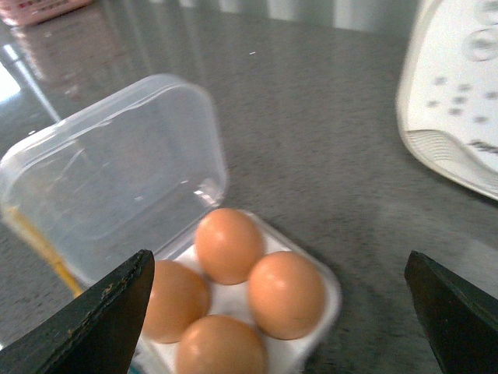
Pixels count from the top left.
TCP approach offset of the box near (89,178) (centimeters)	8.5
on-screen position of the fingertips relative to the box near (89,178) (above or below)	below
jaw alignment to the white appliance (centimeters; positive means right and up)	11.5, 3.0
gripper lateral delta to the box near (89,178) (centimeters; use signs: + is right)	-10.3
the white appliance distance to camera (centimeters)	19.0
